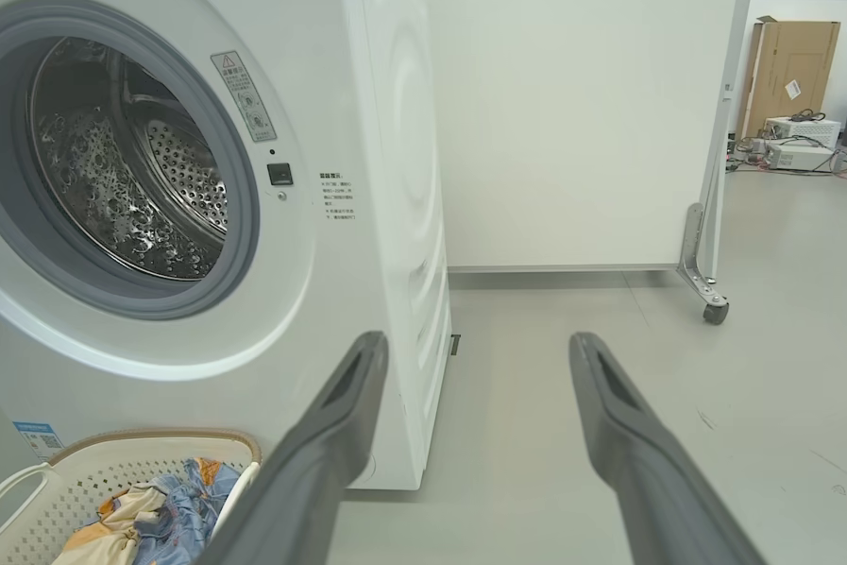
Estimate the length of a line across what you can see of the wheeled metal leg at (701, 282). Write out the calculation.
True size ≈ 25.0 cm
Endpoints: (686, 220), (712, 322)
Apparent size = sqrt((712 - 686)^2 + (322 - 220)^2) = 105 px
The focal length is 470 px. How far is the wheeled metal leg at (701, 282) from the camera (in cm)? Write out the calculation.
Distance from the camera = focal length * true size / apparent size = 470 * 25.0 / 105 = 111.9 cm
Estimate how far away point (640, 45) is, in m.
0.899
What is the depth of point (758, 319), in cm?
104.2
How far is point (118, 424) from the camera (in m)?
0.615
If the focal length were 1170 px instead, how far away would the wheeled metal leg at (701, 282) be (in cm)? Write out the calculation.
Distance from the camera = focal length * true size / apparent size = 1170 * 25.0 / 105 = 278.6 cm
